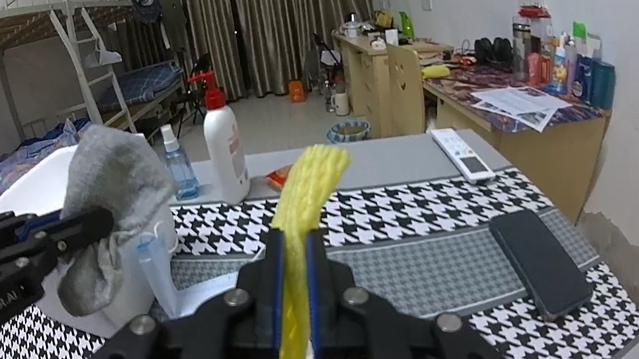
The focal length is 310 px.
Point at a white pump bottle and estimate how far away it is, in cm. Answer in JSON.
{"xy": [226, 148], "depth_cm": 42.8}
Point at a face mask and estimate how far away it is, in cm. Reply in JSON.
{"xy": [154, 257], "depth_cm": 26.2}
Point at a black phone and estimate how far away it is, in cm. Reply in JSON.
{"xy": [537, 262], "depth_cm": 24.1}
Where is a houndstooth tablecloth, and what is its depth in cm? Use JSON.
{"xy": [392, 207], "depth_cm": 40.5}
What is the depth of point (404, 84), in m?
1.142
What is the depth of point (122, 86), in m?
3.161
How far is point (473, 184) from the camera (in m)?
0.414
